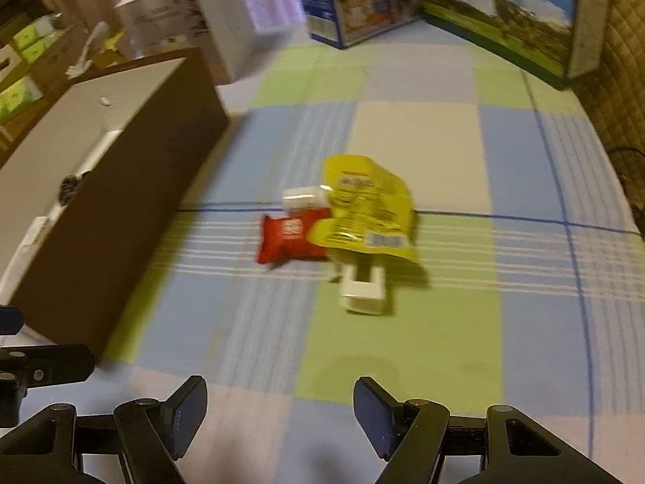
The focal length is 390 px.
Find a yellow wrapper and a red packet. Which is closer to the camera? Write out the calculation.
Yellow wrapper: pixel (371, 204), depth ≈ 28.4 cm
Red packet: pixel (285, 241), depth ≈ 31.5 cm
Compare the depths: 28.4 < 31.5
Answer: yellow wrapper
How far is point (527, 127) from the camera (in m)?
0.333
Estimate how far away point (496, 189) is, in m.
0.308
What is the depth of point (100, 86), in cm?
44.3
